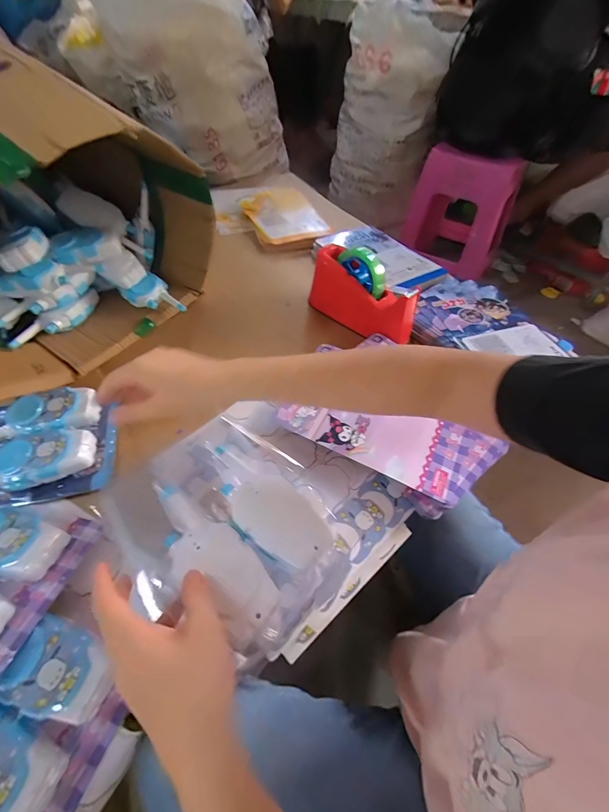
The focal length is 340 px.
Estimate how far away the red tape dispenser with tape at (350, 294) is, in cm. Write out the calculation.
Edge pixels: (314, 269), (413, 326)
Physical span ≈ 19.0 cm
Apparent span = √((413 − 314)² + (326 − 269)²) = 114 px
Depth = focal length × physical span / apparent span = 340 × 19.0 / 114 = 56.7 cm
